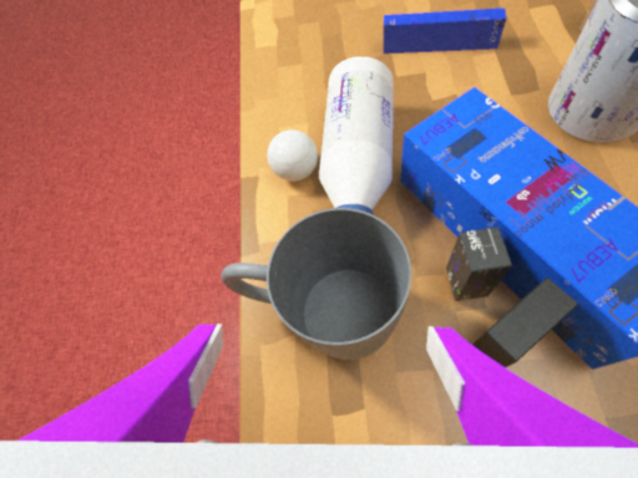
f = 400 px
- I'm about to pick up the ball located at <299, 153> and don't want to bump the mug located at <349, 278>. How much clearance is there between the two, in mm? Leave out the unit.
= 83
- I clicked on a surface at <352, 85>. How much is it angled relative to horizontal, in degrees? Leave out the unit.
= 10
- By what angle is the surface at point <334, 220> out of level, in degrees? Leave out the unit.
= 89
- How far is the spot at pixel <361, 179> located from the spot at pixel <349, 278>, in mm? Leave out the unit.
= 74
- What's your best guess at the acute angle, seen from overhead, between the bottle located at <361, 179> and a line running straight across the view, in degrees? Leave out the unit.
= 85
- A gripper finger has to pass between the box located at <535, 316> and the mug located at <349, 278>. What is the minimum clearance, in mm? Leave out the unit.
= 44
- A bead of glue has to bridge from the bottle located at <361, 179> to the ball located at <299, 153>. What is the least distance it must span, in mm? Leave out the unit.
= 6
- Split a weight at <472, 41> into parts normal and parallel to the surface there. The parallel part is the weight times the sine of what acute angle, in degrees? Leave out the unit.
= 90
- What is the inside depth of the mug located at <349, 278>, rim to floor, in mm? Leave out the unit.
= 83
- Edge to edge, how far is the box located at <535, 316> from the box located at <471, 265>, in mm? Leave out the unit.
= 17
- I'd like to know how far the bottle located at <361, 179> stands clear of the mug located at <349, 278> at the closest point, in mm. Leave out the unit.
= 20
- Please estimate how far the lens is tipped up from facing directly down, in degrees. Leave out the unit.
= 27
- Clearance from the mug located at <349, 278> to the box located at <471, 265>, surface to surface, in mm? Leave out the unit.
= 39
